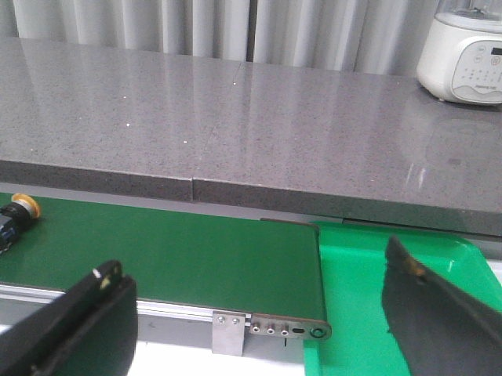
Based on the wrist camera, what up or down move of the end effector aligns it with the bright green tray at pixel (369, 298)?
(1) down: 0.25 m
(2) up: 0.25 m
1
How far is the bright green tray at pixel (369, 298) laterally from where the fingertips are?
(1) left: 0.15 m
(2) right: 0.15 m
2
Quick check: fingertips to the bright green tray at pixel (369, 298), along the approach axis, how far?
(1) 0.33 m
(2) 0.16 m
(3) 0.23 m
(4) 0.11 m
1
